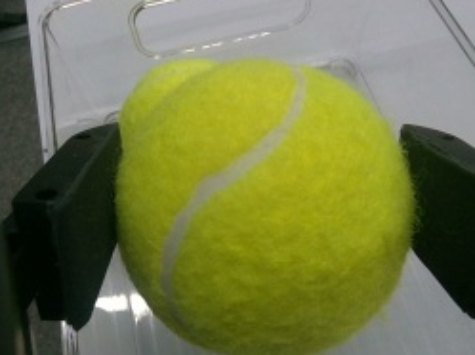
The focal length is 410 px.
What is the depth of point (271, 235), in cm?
7.6
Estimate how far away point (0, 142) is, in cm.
102.0
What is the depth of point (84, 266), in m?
0.08
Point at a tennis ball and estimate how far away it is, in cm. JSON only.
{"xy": [264, 187], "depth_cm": 7.6}
